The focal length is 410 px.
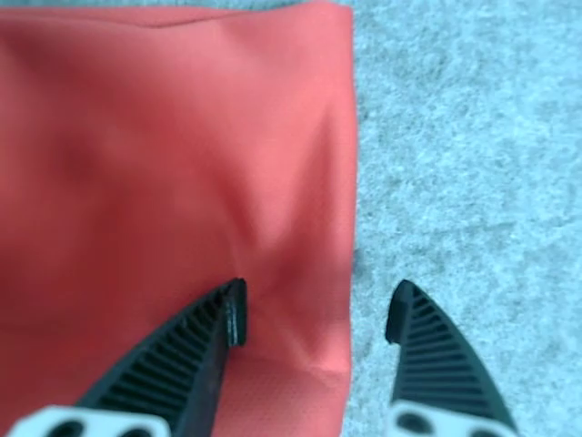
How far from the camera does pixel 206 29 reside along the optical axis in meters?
0.140

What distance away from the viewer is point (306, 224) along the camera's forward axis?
0.467 ft

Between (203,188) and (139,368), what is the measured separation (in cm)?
6.1

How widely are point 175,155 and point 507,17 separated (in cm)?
11.9

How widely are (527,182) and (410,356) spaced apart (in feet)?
0.276

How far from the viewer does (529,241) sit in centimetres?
14.2

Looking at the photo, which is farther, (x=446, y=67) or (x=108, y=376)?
(x=446, y=67)

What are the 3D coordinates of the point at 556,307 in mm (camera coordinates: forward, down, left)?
(142, 32, -93)

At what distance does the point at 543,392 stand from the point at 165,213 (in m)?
0.143

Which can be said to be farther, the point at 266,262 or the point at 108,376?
the point at 266,262

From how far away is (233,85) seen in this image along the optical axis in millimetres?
141

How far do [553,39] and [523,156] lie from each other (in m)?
0.040

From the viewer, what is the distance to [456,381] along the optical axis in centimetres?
8.3

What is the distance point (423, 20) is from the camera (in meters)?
0.139

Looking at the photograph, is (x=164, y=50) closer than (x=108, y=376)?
No

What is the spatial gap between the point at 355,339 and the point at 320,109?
8.2 centimetres

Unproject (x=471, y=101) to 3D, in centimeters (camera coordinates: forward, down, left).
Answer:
(14.0, -3.8, -6.3)

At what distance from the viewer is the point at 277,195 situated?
0.467 ft

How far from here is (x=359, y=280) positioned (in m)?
0.147

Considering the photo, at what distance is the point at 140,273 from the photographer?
0.427 ft

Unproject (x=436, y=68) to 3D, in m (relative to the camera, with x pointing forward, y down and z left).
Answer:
(0.140, -0.049, -0.051)
